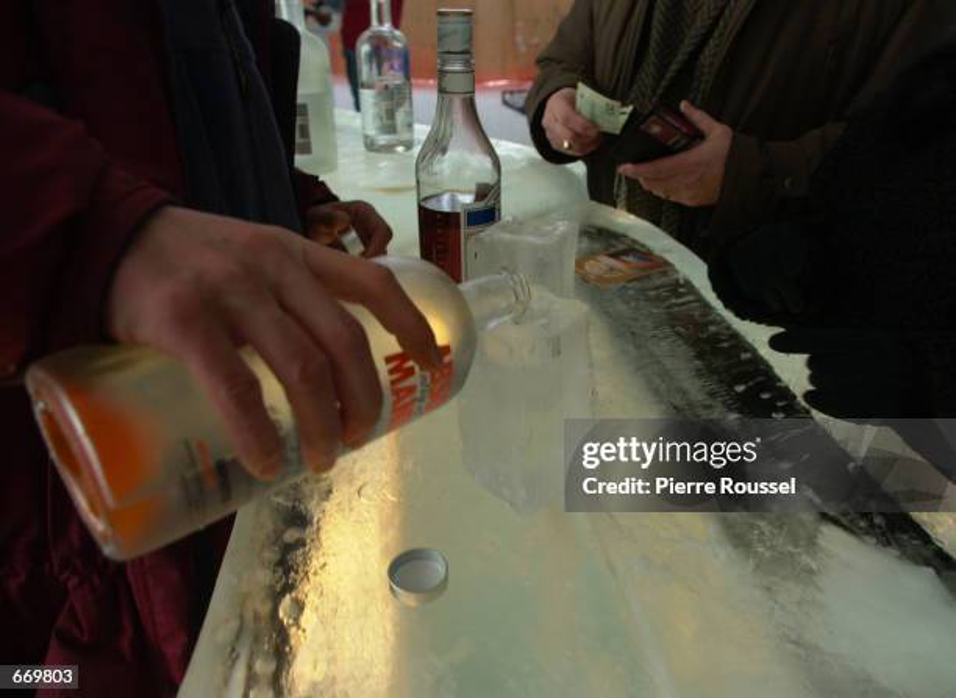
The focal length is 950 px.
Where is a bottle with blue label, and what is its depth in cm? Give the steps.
Location: (456, 160)
Edge pixels: (453, 278), (460, 10)
Size in the image = √((460 − 453)² + (278 − 10)²) = 268 px
Real size ≈ 26.2 cm
Depth = focal length × real size ÷ size in the image = 950 × 26.2 ÷ 268 = 92.9 cm
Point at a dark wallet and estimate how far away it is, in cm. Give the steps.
Location: (653, 136)
Edge pixels: (606, 147), (695, 127)
Size in the image = √((695 − 606)² + (147 − 127)²) = 91 px
Real size ≈ 10.1 cm
Depth = focal length × real size ÷ size in the image = 950 × 10.1 ÷ 91 = 105.4 cm
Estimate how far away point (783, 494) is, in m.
0.715
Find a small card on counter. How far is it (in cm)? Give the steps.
Location: (619, 266)
Edge pixels: (575, 270), (666, 261)
Size in the image = √((666 − 575)² + (270 − 261)²) = 91 px
Real size ≈ 9.8 cm
Depth = focal length × real size ÷ size in the image = 950 × 9.8 ÷ 91 = 102.3 cm
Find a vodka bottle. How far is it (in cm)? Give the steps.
Location: (186, 445)
Edge pixels: (60, 473), (528, 300)
Size in the image = √((528 − 60)² + (473 − 300)²) = 499 px
Real size ≈ 27.6 cm
Depth = focal length × real size ÷ size in the image = 950 × 27.6 ÷ 499 = 52.5 cm
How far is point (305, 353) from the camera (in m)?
0.509
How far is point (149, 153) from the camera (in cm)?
64.5
